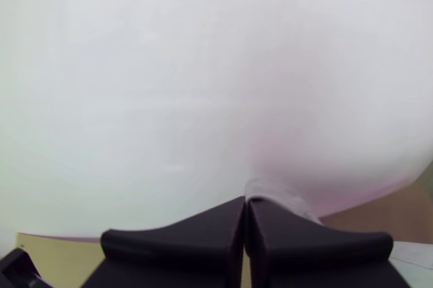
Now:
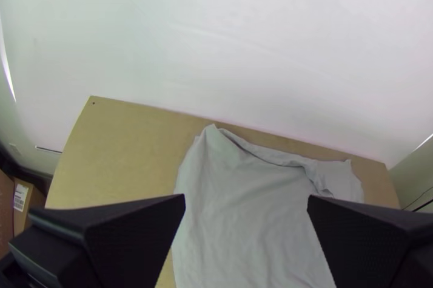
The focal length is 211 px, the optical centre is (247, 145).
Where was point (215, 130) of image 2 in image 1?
hidden
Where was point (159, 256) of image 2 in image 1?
on the gripper
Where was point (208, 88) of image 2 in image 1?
[146, 213]
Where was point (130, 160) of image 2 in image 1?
out of view
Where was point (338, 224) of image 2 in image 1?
on the gripper
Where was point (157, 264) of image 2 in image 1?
on the gripper
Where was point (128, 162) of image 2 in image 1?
out of view
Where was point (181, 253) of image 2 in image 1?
out of view
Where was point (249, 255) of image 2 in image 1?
out of view
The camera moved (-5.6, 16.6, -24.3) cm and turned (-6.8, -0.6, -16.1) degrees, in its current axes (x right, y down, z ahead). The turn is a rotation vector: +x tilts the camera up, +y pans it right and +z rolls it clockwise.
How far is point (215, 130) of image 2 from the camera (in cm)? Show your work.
Match in image 1: hidden, so can't triangulate
Estimated depth ≈ 55.2 cm
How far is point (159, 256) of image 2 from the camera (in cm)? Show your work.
Match in image 1: it moves with the camera, so can't triangulate
Estimated depth ≈ 7.4 cm
